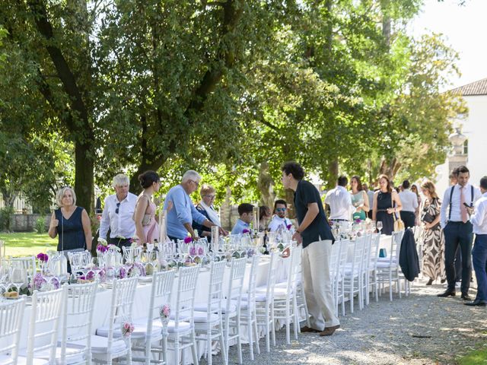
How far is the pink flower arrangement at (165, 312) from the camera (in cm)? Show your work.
Opposite edges: (165, 304), (165, 318)
Actual span ≈ 11.5 cm
Apparent span = 318 - 304 = 14 px
Focal length ≈ 820 px
Depth = focal length * actual span / apparent span = 820 * 11.5 / 14 = 673.6 cm
